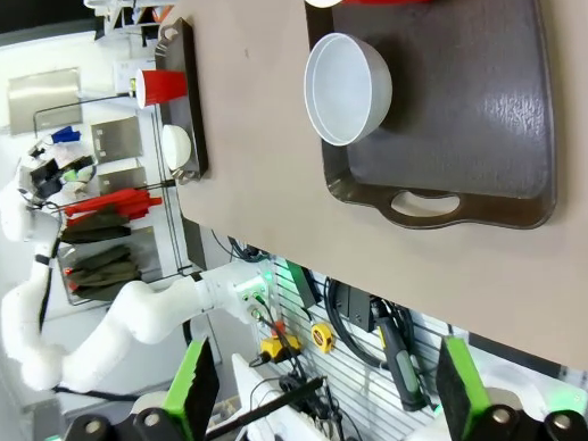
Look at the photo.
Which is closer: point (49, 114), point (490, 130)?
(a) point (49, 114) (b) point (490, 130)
(b) point (490, 130)
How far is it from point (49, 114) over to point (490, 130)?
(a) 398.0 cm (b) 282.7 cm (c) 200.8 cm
(a) 398.0 cm
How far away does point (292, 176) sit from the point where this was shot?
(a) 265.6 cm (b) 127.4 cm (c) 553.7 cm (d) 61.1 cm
(d) 61.1 cm
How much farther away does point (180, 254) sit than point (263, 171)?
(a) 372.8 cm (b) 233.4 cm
(a) 372.8 cm
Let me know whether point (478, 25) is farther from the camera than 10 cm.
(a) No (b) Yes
(b) Yes
